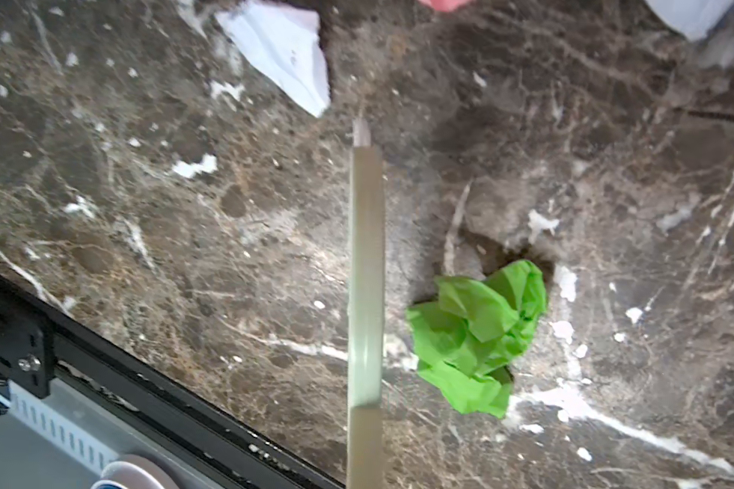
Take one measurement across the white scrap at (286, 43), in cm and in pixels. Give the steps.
True span ≈ 3.4 cm
Edge pixels: (262, 72), (313, 12)
Span in the image = √((313 − 262)² + (72 − 12)²) = 79 px
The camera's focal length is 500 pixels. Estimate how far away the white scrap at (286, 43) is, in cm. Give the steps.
Distance from the camera = focal length × true span ÷ span in the image = 500 × 3.4 ÷ 79 = 21.5 cm
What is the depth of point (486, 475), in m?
0.256
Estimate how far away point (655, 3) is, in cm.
16.1
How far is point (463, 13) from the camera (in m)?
0.192
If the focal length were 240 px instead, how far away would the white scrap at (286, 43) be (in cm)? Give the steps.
Distance from the camera = focal length × true span ÷ span in the image = 240 × 3.4 ÷ 79 = 10.3 cm
